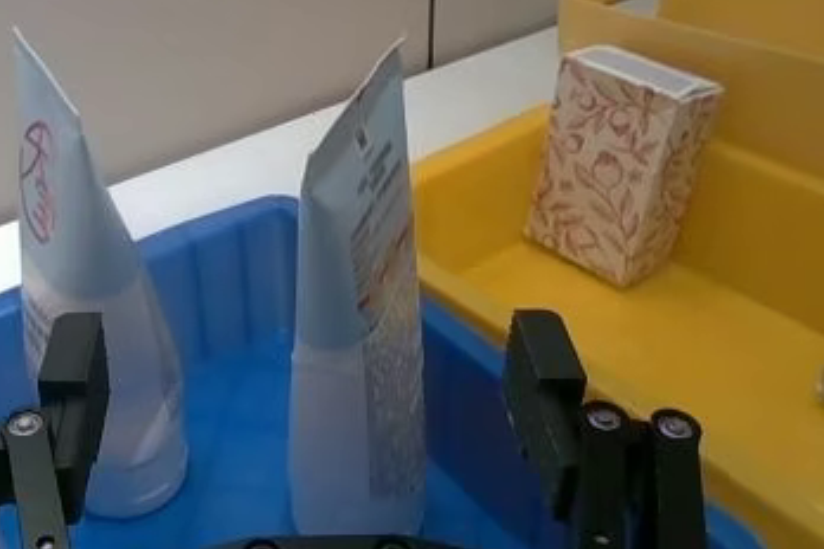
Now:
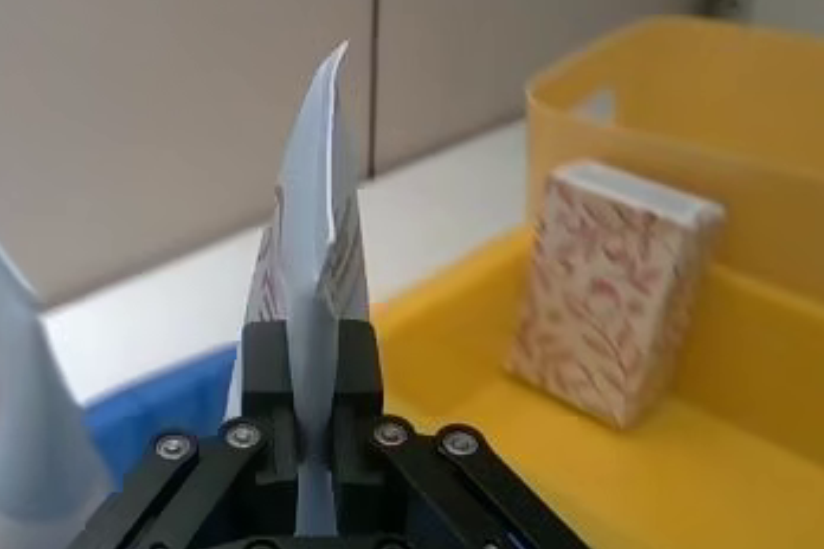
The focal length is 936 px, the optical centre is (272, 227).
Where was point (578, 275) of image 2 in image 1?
[587, 147]
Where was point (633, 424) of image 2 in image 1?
[632, 283]
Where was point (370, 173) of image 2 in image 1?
[429, 64]
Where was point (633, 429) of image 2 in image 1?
[631, 287]
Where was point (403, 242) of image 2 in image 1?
[451, 126]
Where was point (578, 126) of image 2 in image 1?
[599, 12]
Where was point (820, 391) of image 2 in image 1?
[802, 256]
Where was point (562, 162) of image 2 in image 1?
[584, 45]
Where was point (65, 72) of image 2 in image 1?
out of view
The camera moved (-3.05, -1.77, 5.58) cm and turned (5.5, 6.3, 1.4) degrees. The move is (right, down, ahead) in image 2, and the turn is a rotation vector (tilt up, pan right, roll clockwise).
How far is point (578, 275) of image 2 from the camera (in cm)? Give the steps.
Same point in image 1: (587, 147)
Lens distortion: small
With the camera's turn undone = (587, 147) rotated by (-5.5, -6.3, -1.4) degrees = (474, 232)
Shift in x = 474 - 578 = -104 px
Pixels from centre = 474 - 272 = 202 px
Depth = (focal length * move right - pixels from centre * move ahead) / shift = (936 * (-3.05) - 202 * 5.58) / (-104) = (-2854.8 - 1127.16) / (-104) = -3981.96 / (-104) = 38.3 cm
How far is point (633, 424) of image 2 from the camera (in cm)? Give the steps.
Same point in image 1: (632, 283)
Lens distortion: small
With the camera's turn undone = (632, 283) rotated by (-5.5, -6.3, -1.4) degrees = (523, 363)
Shift in x = 523 - 633 = -110 px
Pixels from centre = 523 - 272 = 251 px
Depth = (focal length * move right - pixels from centre * move ahead) / shift = (936 * (-3.05) - 251 * 5.58) / (-110) = (-2854.8 - 1400.58) / (-110) = -4255.38 / (-110) = 38.7 cm
